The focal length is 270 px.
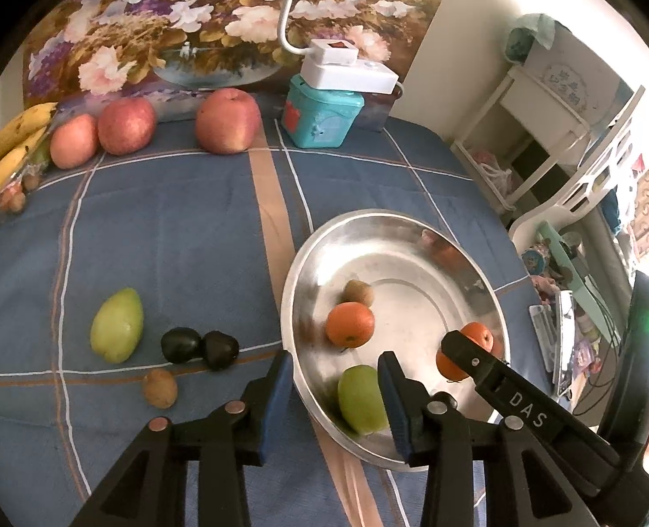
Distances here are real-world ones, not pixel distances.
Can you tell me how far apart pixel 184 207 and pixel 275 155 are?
126mm

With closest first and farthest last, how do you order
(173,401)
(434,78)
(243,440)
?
(243,440) < (173,401) < (434,78)

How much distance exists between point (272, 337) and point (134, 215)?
0.171 meters

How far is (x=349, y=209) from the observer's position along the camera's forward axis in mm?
278

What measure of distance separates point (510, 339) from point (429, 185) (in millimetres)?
253

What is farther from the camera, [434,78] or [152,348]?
[434,78]

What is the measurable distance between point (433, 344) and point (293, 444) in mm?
158

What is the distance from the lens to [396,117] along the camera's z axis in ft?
1.606

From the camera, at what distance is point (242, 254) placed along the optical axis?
0.696ft

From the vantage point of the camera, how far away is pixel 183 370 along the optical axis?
0.155 m

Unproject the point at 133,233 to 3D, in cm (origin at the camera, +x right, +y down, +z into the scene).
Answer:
(-16.8, -3.0, 18.8)

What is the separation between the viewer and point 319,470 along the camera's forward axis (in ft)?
0.478

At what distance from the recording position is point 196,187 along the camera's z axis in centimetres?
23.2

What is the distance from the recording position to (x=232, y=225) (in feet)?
0.727

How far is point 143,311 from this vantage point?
0.163 meters

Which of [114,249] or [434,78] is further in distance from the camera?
[434,78]

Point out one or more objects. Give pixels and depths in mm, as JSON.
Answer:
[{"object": "white power strip", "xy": [350, 73], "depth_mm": 246}, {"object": "steel bowl", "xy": [311, 260], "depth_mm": 204}, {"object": "green pear", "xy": [361, 398], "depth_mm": 157}, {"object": "loose kiwi", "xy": [159, 388], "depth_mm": 127}]

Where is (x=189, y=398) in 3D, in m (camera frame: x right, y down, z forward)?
(-0.094, 0.090, 0.146)
